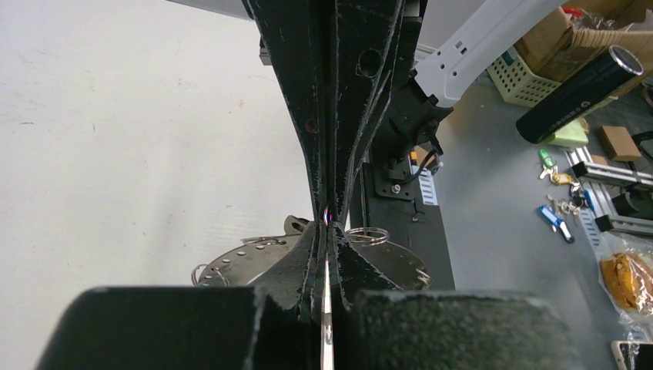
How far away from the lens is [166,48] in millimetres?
523

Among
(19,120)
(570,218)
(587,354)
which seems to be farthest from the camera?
(570,218)

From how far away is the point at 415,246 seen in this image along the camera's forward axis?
50.1 centimetres

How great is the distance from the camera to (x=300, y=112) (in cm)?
13.1

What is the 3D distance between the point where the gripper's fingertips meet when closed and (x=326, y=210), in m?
0.008

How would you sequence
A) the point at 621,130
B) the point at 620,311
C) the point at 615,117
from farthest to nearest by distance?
1. the point at 615,117
2. the point at 621,130
3. the point at 620,311

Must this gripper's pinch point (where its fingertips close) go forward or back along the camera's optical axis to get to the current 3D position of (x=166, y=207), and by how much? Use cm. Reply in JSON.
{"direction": "forward", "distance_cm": 26.0}

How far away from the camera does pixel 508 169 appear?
2.169ft

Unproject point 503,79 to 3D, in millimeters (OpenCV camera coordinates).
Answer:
(395, -249, 761)

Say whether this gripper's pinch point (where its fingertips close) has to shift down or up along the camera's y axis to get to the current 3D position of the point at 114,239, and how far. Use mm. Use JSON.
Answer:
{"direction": "down", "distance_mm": 40}

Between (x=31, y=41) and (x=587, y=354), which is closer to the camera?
(x=31, y=41)

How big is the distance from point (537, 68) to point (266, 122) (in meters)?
0.570

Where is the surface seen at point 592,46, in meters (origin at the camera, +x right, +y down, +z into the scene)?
(0.496, -0.267, 0.626)

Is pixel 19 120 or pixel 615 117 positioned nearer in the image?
pixel 19 120

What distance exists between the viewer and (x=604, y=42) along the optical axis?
61.7cm

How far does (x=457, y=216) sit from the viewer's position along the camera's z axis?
21.97 inches

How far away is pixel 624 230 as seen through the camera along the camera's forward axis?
0.670 metres

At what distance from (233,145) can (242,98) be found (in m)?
0.091

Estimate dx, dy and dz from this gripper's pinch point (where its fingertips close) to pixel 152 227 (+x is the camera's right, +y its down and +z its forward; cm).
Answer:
(-20.9, 2.9, 24.3)

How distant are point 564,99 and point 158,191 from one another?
0.734 metres

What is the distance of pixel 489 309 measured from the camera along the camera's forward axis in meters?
0.032

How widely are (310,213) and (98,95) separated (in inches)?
13.01

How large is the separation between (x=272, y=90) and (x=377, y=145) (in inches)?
7.75

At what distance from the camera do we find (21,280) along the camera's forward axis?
1.080 feet

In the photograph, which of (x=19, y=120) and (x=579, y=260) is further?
(x=579, y=260)

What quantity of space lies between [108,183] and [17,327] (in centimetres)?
16.4

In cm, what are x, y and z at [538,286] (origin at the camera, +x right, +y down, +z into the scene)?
(34.2, 16.2, 54.5)
